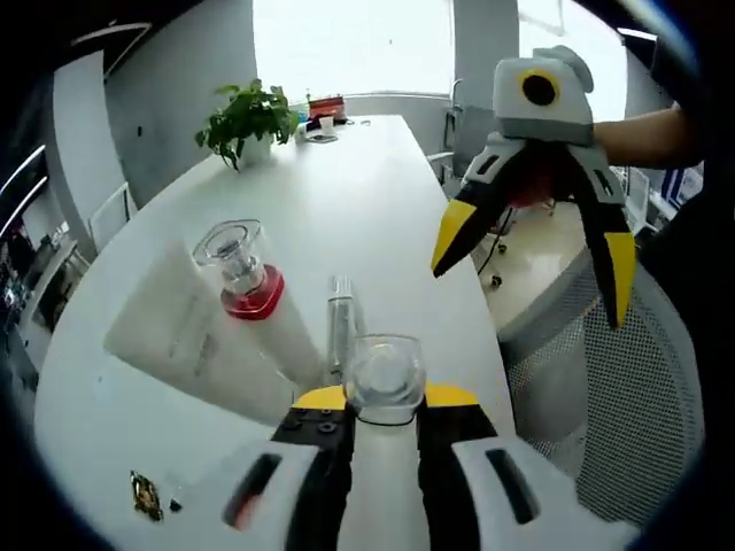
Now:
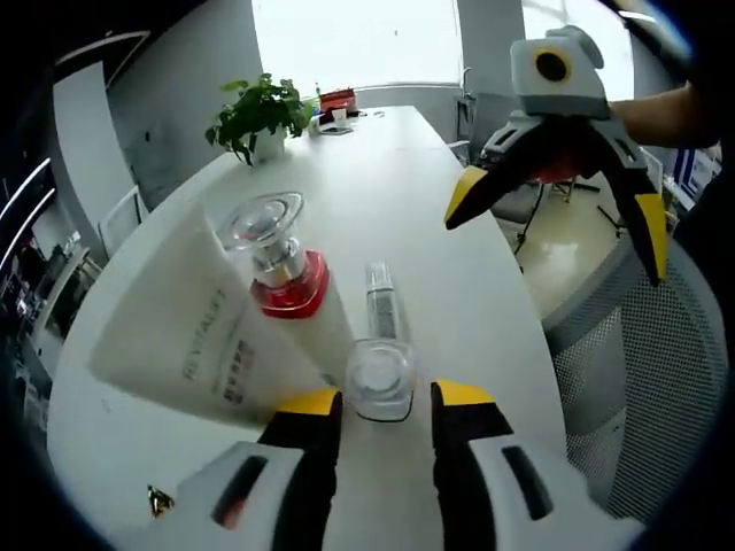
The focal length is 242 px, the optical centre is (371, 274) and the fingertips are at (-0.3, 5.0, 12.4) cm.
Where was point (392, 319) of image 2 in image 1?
[347, 325]
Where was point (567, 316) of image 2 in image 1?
[521, 330]
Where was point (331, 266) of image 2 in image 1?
[285, 279]
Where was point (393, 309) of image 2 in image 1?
[349, 316]
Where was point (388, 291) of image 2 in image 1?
[347, 299]
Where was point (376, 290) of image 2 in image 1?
[338, 298]
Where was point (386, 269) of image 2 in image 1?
[347, 279]
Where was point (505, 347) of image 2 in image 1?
[457, 357]
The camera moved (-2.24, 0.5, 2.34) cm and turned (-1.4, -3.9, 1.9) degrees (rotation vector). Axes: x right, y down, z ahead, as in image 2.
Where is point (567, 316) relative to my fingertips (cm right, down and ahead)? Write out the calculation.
In image 1: (521, 330)
Lens distortion: too large to triangulate
Estimated depth ≈ 18.7 cm
Right of the camera ≈ 20.4 cm
Down from the camera ≈ 4.4 cm
From the fingertips = (right, down, depth) - fingertips = (20.4, 4.4, 18.7) - (-0.3, 5.0, 12.4) = (20.7, -0.6, 6.3) cm
Between the fingers? no
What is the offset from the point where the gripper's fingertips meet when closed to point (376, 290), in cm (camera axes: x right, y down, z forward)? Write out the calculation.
In image 1: (338, 298)
Lens distortion: small
With the camera's turn undone = (338, 298) rotated by (1.4, 3.9, -1.9) degrees = (355, 293)
Parallax in x = 355 - 376 = -21 px
Pixels from centre = 355 - 371 = -16 px
Depth = (focal length × move right - pixels from centre × move ahead) / parallax = (242 × (-2.24) - (-16) × 2.34) / (-21) = (-542.08 - (-37.44)) / (-21) = -504.64 / (-21) = 24.0 cm
Right of the camera = (x - centre x) × depth / focal length = (376 - 371) × 24.0 / 242 = 0.5 cm
Down from the camera = (y - centre y) × depth / focal length = (290 - 274) × 24.0 / 242 = 1.6 cm
From the fingertips = (right, down, depth) - fingertips = (0.5, 1.6, 24.0) - (-0.3, 5.0, 12.4) = (0.8, -3.4, 11.6) cm
Between the fingers? no
